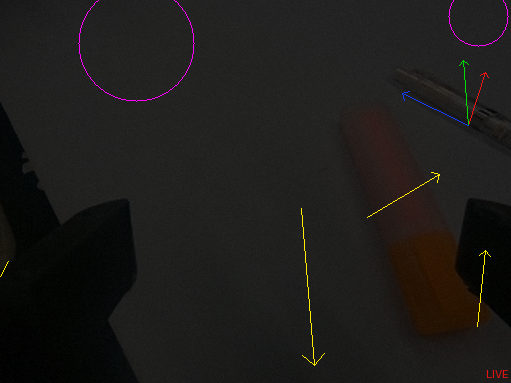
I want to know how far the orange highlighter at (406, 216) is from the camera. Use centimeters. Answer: About 14.8 cm
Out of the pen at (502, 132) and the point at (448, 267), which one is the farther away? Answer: The pen at (502, 132)
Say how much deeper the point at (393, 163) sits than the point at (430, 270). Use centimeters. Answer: About 3.0 cm
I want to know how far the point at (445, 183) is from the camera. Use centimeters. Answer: About 17.0 cm
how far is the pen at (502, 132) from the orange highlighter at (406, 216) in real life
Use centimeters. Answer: About 8.1 cm
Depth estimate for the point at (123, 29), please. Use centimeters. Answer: About 25.3 cm
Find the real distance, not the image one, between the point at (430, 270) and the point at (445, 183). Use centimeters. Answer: About 5.8 cm
